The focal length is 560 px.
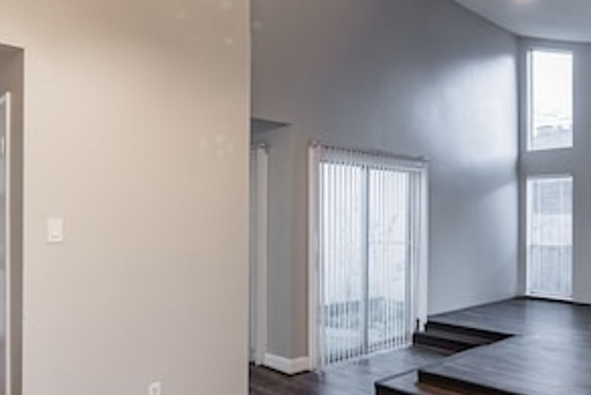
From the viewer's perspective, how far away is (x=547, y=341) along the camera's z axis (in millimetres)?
5742

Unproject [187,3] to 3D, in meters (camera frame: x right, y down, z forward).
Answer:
(-0.67, -1.16, 3.38)

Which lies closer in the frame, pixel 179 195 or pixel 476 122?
pixel 179 195

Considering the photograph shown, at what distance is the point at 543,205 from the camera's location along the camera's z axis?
856 cm

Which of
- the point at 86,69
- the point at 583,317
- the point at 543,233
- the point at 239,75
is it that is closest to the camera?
the point at 86,69

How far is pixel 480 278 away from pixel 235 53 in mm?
5247

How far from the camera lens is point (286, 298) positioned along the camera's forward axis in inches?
202

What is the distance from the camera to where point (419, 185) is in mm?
6508

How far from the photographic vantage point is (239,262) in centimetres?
369

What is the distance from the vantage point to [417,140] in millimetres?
6588

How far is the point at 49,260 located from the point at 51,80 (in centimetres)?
92

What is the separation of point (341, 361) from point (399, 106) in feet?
9.11

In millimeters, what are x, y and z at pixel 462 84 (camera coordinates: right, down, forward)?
(2009, -1390, 7442)

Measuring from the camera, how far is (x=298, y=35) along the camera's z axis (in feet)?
17.0

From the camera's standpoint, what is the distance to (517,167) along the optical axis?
8614 mm

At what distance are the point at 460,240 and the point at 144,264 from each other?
16.6 feet

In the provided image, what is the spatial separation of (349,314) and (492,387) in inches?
66.6

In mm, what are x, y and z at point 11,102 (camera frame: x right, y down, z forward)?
(-1498, -500, 2805)

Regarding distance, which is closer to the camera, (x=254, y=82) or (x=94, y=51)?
(x=94, y=51)

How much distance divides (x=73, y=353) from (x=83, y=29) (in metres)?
1.71

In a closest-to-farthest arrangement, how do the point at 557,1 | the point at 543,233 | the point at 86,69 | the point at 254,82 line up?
the point at 86,69
the point at 254,82
the point at 557,1
the point at 543,233

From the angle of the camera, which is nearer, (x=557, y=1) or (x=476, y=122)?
(x=557, y=1)

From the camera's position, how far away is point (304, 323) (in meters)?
5.12
